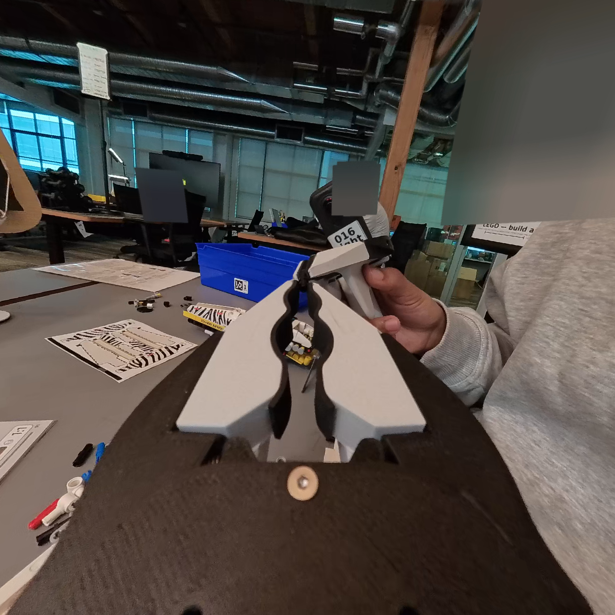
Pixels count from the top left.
What depth does the camera see the sticker sheet located at <123, 345> at?

337 millimetres

What depth does the camera see the zebra-striped model located at <213, 314> at?

363 millimetres

What depth does the camera see point <470, 248> at?

4345 millimetres

What depth does the camera see point <338, 47> at?

3375 millimetres

What depth does the camera see point <611, 404> at?

171 millimetres

What depth does the camera see point <106, 76> at?

2049 millimetres

Guess how far point <67, 10> is from the lens.

3451 millimetres

Work out how far point <79, 308> is from the camera's viewpoint.

417 millimetres

